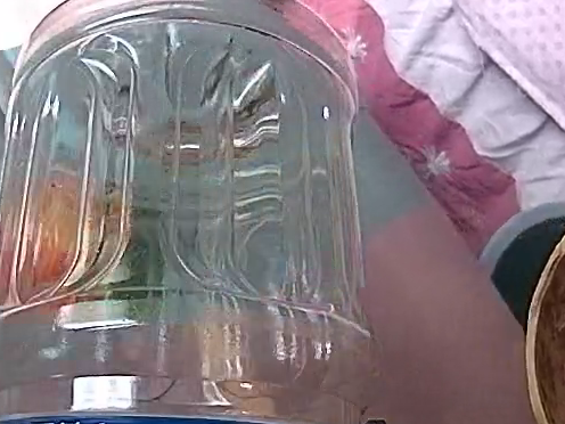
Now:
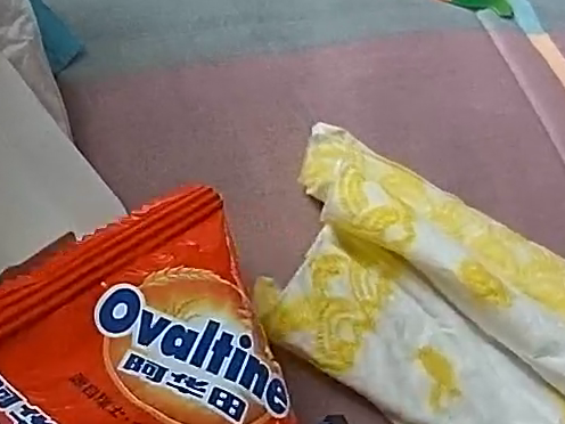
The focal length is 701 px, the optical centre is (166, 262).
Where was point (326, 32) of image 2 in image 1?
out of view
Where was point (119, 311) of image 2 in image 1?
out of view
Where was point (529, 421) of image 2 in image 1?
out of view
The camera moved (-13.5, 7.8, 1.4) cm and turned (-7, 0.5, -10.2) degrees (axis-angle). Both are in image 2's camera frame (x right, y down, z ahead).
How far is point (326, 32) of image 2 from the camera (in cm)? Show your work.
Match in image 1: out of view, so can't triangulate
Depth ≈ 20.4 cm
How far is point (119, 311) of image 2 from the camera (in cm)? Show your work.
Match in image 1: out of view, so can't triangulate
Depth ≈ 11.0 cm
